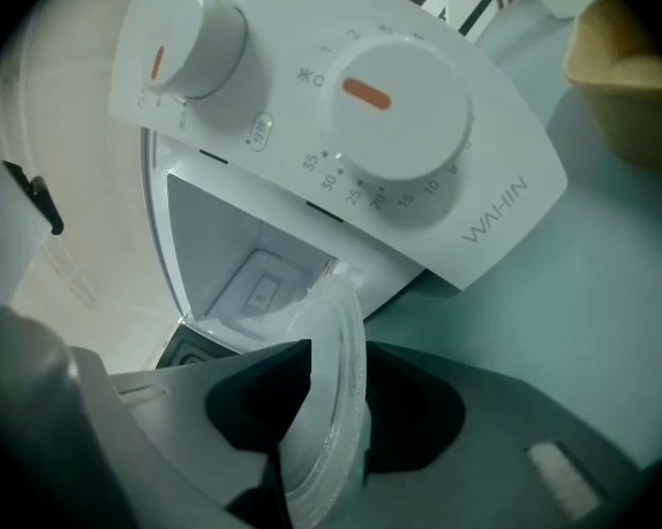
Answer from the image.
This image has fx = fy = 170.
the surface at column 365, row 269 distance to camera	12 cm.
the surface at column 378, row 317–the surface at column 240, row 285 distance	33 cm.
depth at the surface at column 421, row 196	6 cm.
sensor-to-surface at column 194, row 316 distance	24 cm.
depth at the surface at column 193, row 247	18 cm.
distance from camera to the surface at column 337, row 148	4 cm.
depth at the surface at column 240, row 285	38 cm.
